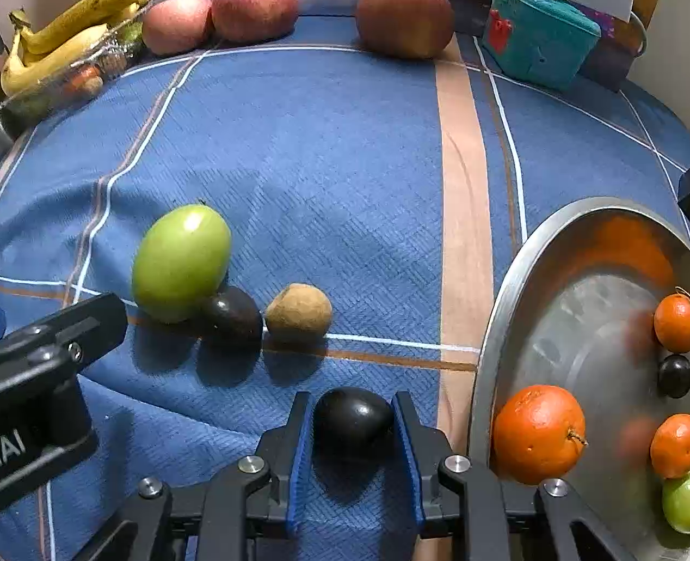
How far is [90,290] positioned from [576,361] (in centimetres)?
25.9

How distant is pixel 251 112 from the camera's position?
189mm

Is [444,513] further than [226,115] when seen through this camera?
No

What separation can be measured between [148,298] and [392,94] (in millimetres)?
185

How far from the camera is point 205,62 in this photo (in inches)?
8.75

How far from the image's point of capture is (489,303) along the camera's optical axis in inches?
5.57

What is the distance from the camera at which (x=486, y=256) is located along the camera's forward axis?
149 mm

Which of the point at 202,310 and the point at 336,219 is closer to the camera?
the point at 202,310

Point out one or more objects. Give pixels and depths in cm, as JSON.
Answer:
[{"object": "small brown fruit", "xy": [299, 315], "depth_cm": 12.1}, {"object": "metal bowl", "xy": [513, 290], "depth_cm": 11.2}, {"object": "dark plum", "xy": [233, 315], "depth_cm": 11.7}, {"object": "blue cloth", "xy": [328, 170], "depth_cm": 16.6}]

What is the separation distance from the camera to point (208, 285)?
124 millimetres

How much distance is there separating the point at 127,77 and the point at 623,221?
0.411 metres

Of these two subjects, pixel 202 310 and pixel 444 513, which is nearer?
pixel 444 513

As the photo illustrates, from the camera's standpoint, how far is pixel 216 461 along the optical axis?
4.55 inches

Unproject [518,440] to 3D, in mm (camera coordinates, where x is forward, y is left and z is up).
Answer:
(96, -61, -54)

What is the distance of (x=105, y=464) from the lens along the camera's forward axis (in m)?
0.111

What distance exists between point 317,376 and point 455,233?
0.091 m

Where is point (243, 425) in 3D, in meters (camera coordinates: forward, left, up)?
(0.123, 0.042, -0.059)

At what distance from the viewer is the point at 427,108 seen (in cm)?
18.9
